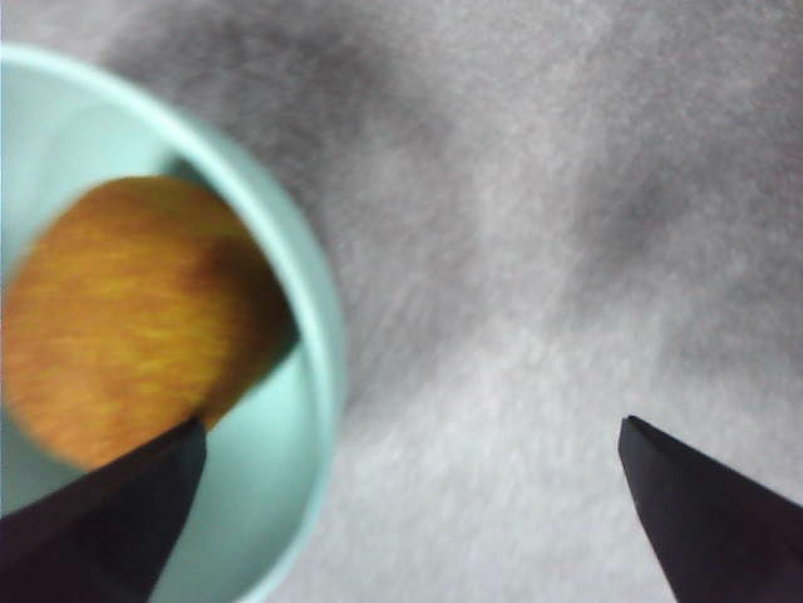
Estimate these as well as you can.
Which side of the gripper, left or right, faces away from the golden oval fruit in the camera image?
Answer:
right
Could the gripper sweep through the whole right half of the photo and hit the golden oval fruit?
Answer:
no
